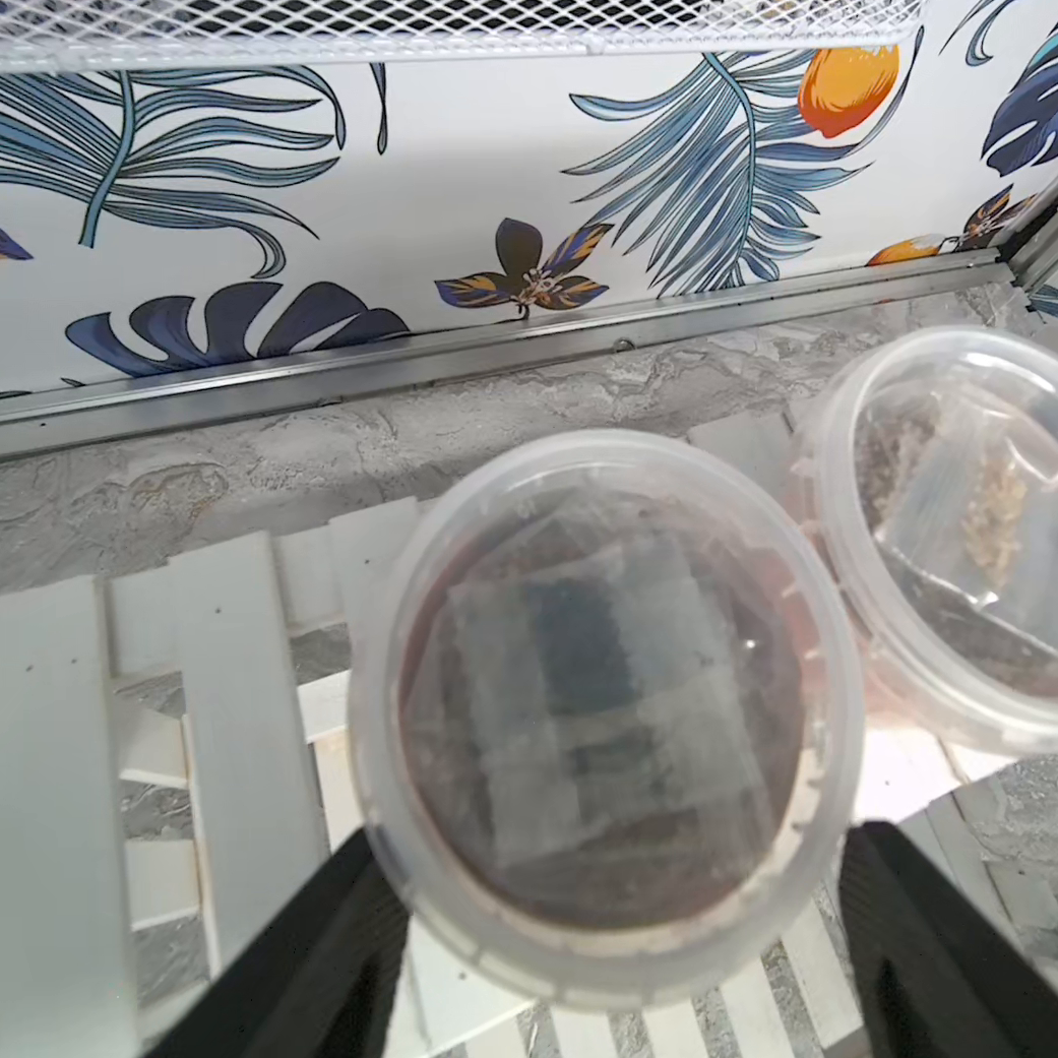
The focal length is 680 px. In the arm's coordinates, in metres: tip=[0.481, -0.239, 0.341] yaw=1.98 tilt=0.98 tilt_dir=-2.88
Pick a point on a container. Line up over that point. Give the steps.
Container: pixel (997, 523)
Where the gripper would land: (498, 870)
Error right in the picture ≈ 0.063 m
Error up in the picture ≈ 0.049 m
Picture right, in the arm's axes = (cos(yaw), sin(yaw)) = (cos(1.98), sin(1.98)) = (-0.398, 0.917)
Picture up, in the arm's axes = (-sin(yaw), cos(yaw)) = (-0.917, -0.398)
Move = error right × picture right + error up × picture up = 0.063 × (-0.398, 0.917) + 0.049 × (-0.917, -0.398) = (-0.070, 0.038) m
Target = tip + move = (0.481, -0.239) + (-0.070, 0.038) = (0.411, -0.201) m
Length of the move = √((-0.070)² + 0.038²) = 0.080 m
Lined up to begin with (within 0.02 m)? 0.080 ≥ 0.02, so no
